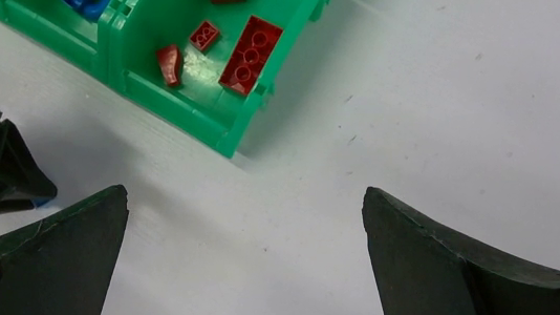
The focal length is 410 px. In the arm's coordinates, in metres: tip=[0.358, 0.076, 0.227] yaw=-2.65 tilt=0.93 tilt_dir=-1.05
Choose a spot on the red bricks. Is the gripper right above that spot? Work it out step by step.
Red bricks: at (250, 55)
Going straight down, the gripper lands at: (265, 180)
Offset right in the picture ≈ -0.011 m
Offset up in the picture ≈ 0.106 m
Picture right, in the arm's axes = (cos(yaw), sin(yaw)) = (cos(-2.65), sin(-2.65)) = (-0.882, -0.472)
Picture up, in the arm's axes = (-sin(yaw), cos(yaw)) = (0.472, -0.882)
Move = offset right · picture right + offset up · picture up = -0.011 · (-0.882, -0.472) + 0.106 · (0.472, -0.882) = (0.060, -0.088) m
Target = tip + move = (0.358, 0.076) + (0.060, -0.088) = (0.418, -0.012) m
Distance to move = √(0.060² + (-0.088)²) = 0.107 m
Lined up (within 0.02 m)? 0.107 ≥ 0.02, so no
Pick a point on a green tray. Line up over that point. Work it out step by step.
Green tray: at (176, 111)
Going straight down, the gripper lands at: (265, 180)
Offset right in the picture ≈ -0.069 m
Offset up in the picture ≈ 0.055 m
Picture right, in the arm's axes = (cos(yaw), sin(yaw)) = (cos(-2.65), sin(-2.65)) = (-0.882, -0.472)
Picture up, in the arm's axes = (-sin(yaw), cos(yaw)) = (0.472, -0.882)
Move = offset right · picture right + offset up · picture up = -0.069 · (-0.882, -0.472) + 0.055 · (0.472, -0.882) = (0.087, -0.016) m
Target = tip + move = (0.358, 0.076) + (0.087, -0.016) = (0.445, 0.060) m
Distance to move = √(0.087² + (-0.016)²) = 0.088 m
Already lined up (within 0.02 m)? 0.088 ≥ 0.02, so no
